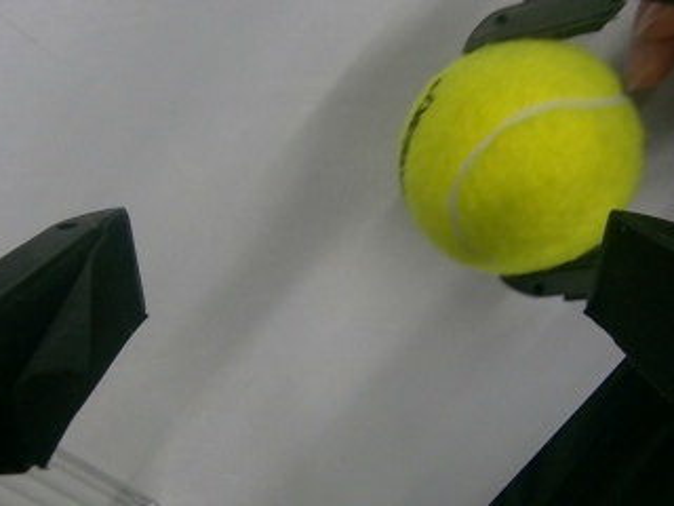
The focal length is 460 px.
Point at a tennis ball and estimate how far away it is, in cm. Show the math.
Location: (521, 163)
Endpoints: (401, 158), (641, 158)
Apparent size = 641 − 401 = 240 px
Actual size ≈ 6.1 cm
Depth = focal length × actual size / apparent size = 460 × 6.1 / 240 = 11.7 cm
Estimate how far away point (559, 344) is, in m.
0.216
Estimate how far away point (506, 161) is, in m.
0.107
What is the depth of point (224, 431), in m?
0.211
